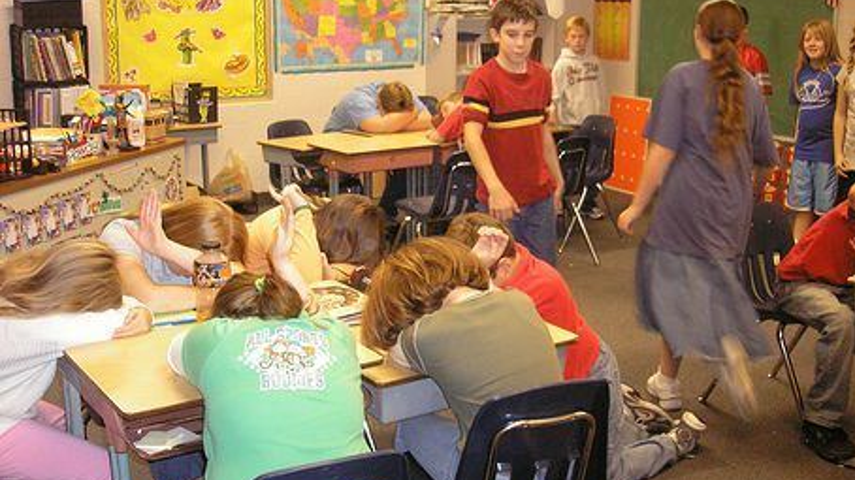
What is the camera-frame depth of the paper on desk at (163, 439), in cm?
245.7
